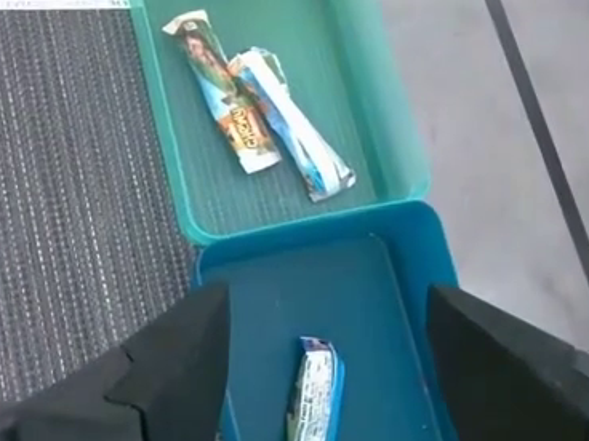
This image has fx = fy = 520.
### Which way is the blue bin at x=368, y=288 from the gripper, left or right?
right

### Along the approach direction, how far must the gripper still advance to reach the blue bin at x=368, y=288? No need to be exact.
28 cm

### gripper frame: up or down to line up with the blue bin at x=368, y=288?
down

